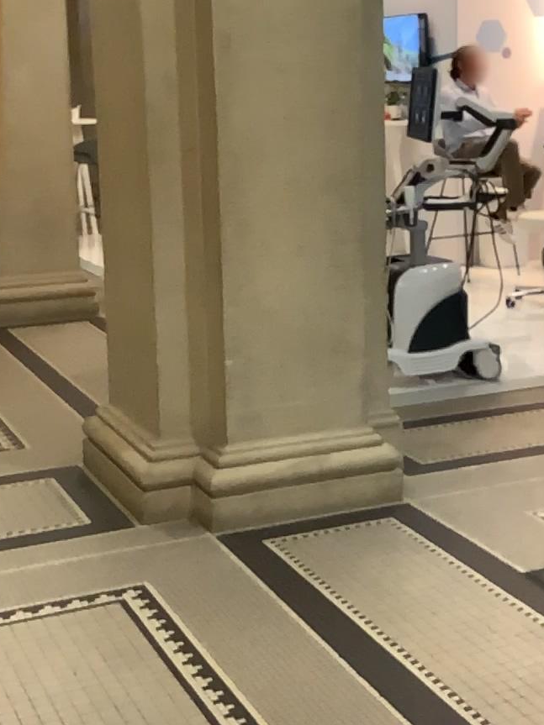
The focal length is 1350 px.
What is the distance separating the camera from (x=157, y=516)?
4.67m

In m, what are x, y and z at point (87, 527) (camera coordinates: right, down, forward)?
(-0.61, 0.55, 4.60)

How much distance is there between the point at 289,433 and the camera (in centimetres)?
474

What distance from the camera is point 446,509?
462cm

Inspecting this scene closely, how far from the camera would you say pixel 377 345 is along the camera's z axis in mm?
4807

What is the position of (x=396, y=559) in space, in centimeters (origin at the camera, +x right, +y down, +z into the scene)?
(39, 61, 421)

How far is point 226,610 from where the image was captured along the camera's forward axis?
3.89m

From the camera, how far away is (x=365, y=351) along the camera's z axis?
15.6 feet

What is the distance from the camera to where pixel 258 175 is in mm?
4488

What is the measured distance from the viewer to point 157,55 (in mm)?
4470

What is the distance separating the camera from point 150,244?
15.7ft
